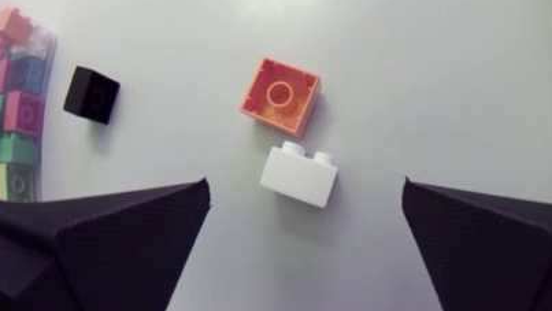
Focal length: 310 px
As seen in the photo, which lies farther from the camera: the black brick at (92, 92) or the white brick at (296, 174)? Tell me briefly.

The black brick sits farther back.

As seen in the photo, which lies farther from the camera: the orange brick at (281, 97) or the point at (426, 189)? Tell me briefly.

The orange brick at (281, 97) sits farther back.

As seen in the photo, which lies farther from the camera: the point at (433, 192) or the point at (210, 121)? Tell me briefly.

The point at (210, 121) sits farther back.

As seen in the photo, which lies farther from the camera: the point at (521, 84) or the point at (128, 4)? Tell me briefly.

The point at (128, 4) sits farther back.

